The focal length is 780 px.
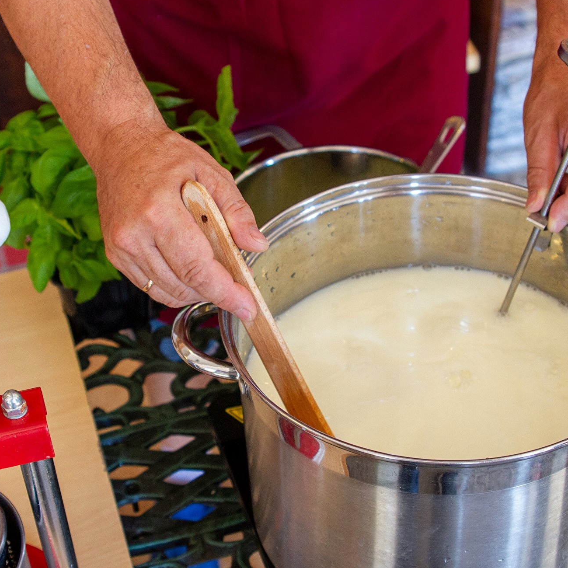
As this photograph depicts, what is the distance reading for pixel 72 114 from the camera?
771 mm

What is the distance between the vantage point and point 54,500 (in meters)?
0.59

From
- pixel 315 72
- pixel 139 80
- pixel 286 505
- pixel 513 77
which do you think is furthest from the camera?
pixel 513 77

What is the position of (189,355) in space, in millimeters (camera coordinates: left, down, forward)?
(82, 62, 675)

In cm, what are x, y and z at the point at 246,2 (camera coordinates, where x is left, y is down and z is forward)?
(6, -42, 116)

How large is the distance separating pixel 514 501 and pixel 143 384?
0.57 metres

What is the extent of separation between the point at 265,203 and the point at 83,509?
454 mm

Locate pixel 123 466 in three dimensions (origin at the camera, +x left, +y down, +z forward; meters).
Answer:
(0.19, 0.21, 0.90)

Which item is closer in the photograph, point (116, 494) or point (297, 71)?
point (116, 494)

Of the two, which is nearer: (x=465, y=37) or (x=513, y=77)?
(x=465, y=37)

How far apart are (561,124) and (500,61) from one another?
1816 mm

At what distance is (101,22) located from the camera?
78cm

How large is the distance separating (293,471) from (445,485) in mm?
133

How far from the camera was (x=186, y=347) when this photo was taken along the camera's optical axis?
68cm

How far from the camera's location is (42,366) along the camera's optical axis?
98cm

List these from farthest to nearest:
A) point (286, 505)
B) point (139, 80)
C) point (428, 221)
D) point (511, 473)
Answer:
point (428, 221), point (139, 80), point (286, 505), point (511, 473)

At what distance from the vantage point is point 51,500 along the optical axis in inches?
23.0

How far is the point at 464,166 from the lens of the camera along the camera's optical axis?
8.53ft

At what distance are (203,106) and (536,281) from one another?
2.04 feet

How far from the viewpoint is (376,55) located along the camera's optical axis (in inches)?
50.5

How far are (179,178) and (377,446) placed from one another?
1.01 ft

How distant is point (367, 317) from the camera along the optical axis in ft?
3.12

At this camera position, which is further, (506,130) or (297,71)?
(506,130)
